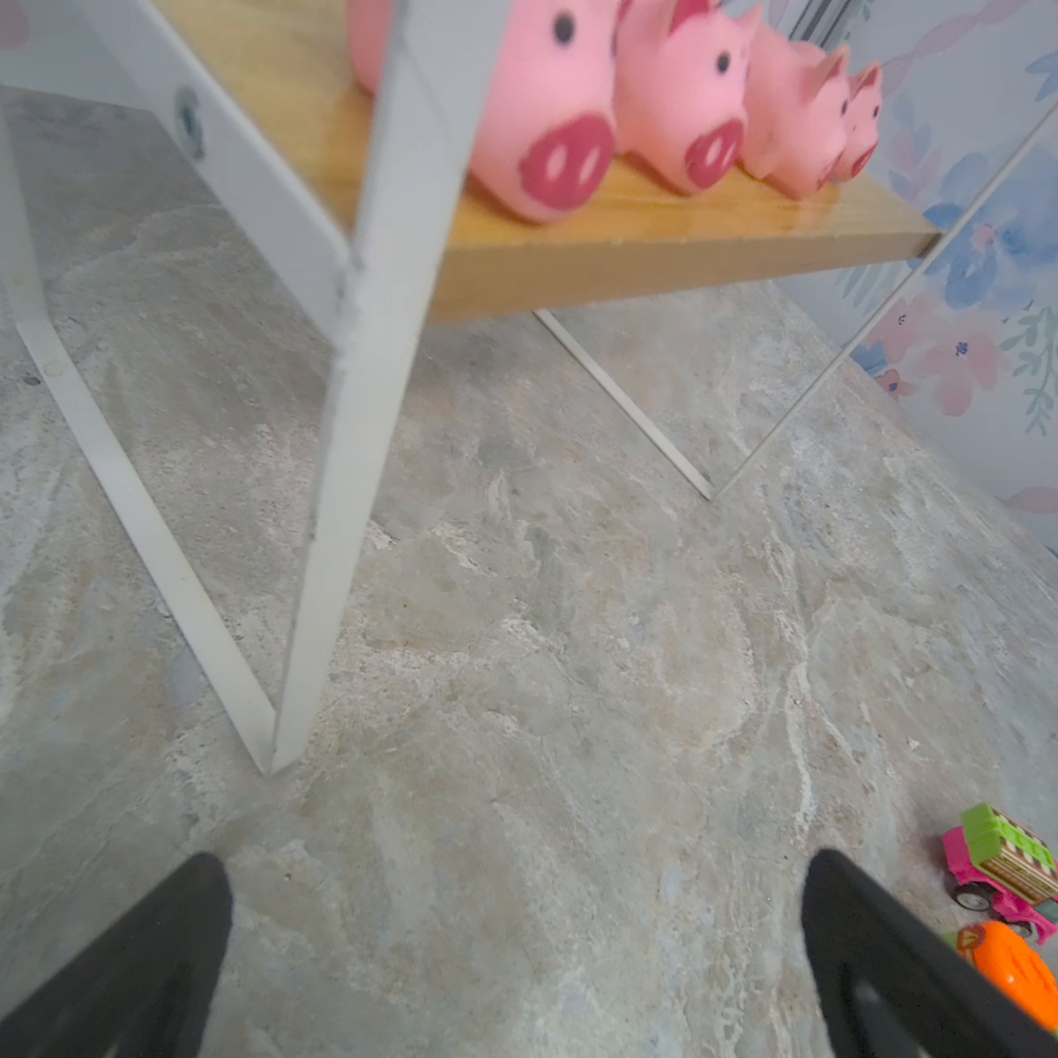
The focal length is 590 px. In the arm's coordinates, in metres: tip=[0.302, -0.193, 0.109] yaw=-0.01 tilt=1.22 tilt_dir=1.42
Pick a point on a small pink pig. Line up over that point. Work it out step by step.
Small pink pig: pixel (798, 78)
Going straight down, the gripper lands at: (381, 981)
Offset right in the image ≈ 0.045 m
Offset up in the image ≈ 0.159 m
Image right, in the arm's axes = (cos(yaw), sin(yaw)) = (cos(-0.01), sin(-0.01)) = (1.000, -0.010)
Image up, in the arm's axes = (-sin(yaw), cos(yaw)) = (0.010, 1.000)
Move = offset right × image right + offset up × image up = 0.045 × (1.000, -0.010) + 0.159 × (0.010, 1.000) = (0.047, 0.159) m
Goal = tip + move = (0.302, -0.193) + (0.047, 0.159) = (0.349, -0.034) m
Length of the move = √(0.047² + 0.159²) = 0.166 m
Lined up already (within 0.02 m)? 0.166 ≥ 0.02, so no
